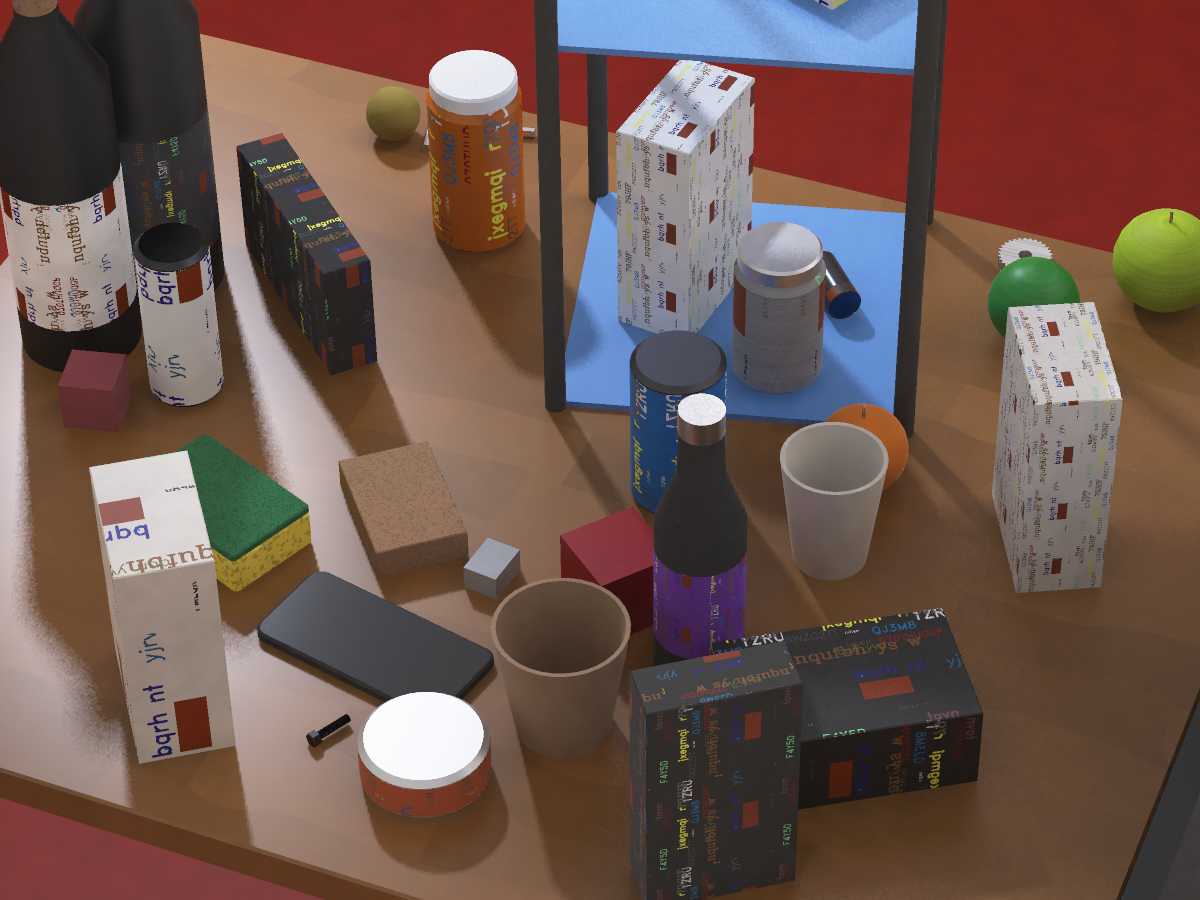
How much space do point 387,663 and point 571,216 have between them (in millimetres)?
499

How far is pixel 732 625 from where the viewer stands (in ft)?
7.552

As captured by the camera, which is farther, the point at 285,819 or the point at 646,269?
the point at 646,269

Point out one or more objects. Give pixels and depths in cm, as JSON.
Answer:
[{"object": "cup", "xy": [561, 663], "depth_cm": 233.2}]

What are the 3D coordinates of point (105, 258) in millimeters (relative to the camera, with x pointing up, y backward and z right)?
(137, -2534, -353)

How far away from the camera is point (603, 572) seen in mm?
2349

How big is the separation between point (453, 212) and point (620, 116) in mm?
1708

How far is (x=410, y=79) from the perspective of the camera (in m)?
4.408

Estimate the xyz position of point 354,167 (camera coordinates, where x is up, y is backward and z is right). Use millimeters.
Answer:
(220, -2768, -191)

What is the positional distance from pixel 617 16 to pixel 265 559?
1.440 ft

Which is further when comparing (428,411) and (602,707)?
(428,411)

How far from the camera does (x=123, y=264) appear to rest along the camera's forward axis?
8.384 feet

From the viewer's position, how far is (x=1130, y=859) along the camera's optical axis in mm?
2233

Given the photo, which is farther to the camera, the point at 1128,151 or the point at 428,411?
the point at 1128,151

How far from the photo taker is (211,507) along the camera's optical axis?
243.0 cm

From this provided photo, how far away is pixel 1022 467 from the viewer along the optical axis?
235.4cm

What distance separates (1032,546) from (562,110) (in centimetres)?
206.1

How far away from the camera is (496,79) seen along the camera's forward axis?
2608mm
